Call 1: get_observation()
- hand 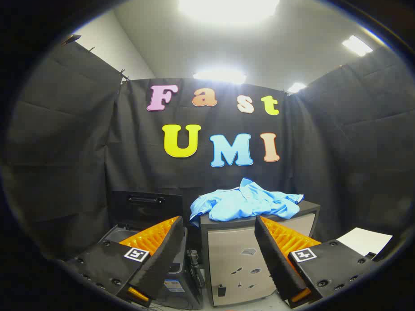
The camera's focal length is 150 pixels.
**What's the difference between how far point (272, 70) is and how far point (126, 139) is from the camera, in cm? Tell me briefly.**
Looks like 75.6cm.

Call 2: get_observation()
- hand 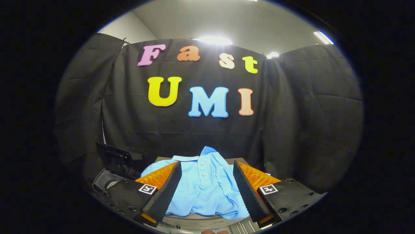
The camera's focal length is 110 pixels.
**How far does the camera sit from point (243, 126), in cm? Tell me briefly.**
I'd estimate 100.7cm.

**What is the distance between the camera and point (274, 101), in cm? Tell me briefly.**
Close to 91.4cm.

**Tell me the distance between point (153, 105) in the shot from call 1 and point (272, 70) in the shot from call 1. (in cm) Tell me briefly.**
Roughly 193.0cm.

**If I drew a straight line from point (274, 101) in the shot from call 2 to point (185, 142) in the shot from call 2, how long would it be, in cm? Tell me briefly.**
Looks like 99.7cm.

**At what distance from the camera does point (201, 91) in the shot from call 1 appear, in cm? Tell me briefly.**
I'd estimate 122.1cm.

